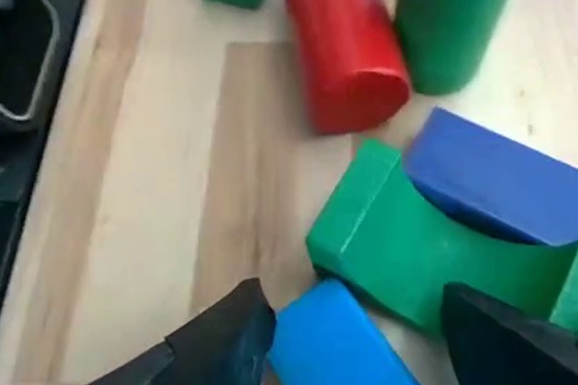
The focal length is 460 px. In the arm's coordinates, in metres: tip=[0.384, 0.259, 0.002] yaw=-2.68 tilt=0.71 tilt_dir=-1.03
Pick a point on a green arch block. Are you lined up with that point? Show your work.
Green arch block: at (424, 258)
Where the gripper would land if it went straight down: (365, 301)
Gap right in the picture ~ 0.015 m
Gap up in the picture ~ 0.009 m
Picture right, in the arm's axes = (cos(yaw), sin(yaw)) = (cos(-2.68), sin(-2.68)) = (-0.895, -0.445)
Picture up, in the arm's axes = (-sin(yaw), cos(yaw)) = (0.445, -0.895)
Move = gap right * picture right + gap up * picture up = 0.015 * (-0.895, -0.445) + 0.009 * (0.445, -0.895) = (-0.009, -0.015) m
New position = tip + move = (0.384, 0.259) + (-0.009, -0.015) = (0.375, 0.244) m
Distance to move = sqrt((-0.009)**2 + (-0.015)**2) = 0.017 m
Lined up (within 0.02 m)? 0.017 < 0.02, so yes
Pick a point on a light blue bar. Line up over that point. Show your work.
Light blue bar: at (354, 377)
Where the gripper would land if it went straight down: (365, 301)
Gap right in the picture ~ -0.002 m
Gap up in the picture ~ -0.018 m
Picture right, in the arm's axes = (cos(yaw), sin(yaw)) = (cos(-2.68), sin(-2.68)) = (-0.895, -0.445)
Picture up, in the arm's axes = (-sin(yaw), cos(yaw)) = (0.445, -0.895)
Move = gap right * picture right + gap up * picture up = -0.002 * (-0.895, -0.445) + (-0.018) * (0.445, -0.895) = (-0.006, 0.017) m
New position = tip + move = (0.384, 0.259) + (-0.006, 0.017) = (0.378, 0.276) m
Distance to move = sqrt((-0.006)**2 + 0.017**2) = 0.018 m
Lined up already (within 0.02 m)? 0.018 < 0.02, so yes
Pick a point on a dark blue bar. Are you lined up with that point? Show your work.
Dark blue bar: at (550, 209)
Where the gripper would land if it went straight down: (365, 301)
Gap right in the picture ~ 0.043 m
Gap up in the picture ~ 0.019 m
Picture right, in the arm's axes = (cos(yaw), sin(yaw)) = (cos(-2.68), sin(-2.68)) = (-0.895, -0.445)
Picture up, in the arm's axes = (-sin(yaw), cos(yaw)) = (0.445, -0.895)
Move = gap right * picture right + gap up * picture up = 0.043 * (-0.895, -0.445) + 0.019 * (0.445, -0.895) = (-0.030, -0.036) m
New position = tip + move = (0.384, 0.259) + (-0.030, -0.036) = (0.354, 0.223) m
Distance to move = sqrt((-0.030)**2 + (-0.036)**2) = 0.047 m
Lined up (within 0.02 m)? 0.047 >= 0.02, so no
